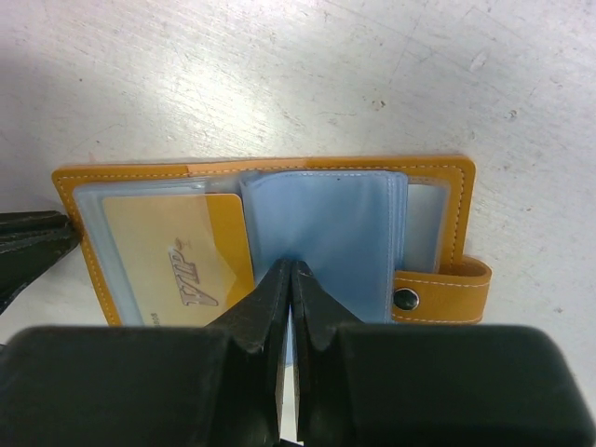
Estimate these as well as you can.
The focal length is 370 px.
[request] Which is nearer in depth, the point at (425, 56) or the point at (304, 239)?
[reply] point at (425, 56)
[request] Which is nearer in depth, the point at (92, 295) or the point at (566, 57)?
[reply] point at (566, 57)
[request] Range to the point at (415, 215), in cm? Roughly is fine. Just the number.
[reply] 14
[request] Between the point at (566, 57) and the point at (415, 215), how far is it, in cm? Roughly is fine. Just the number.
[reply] 7
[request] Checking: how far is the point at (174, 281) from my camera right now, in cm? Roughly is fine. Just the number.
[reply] 15
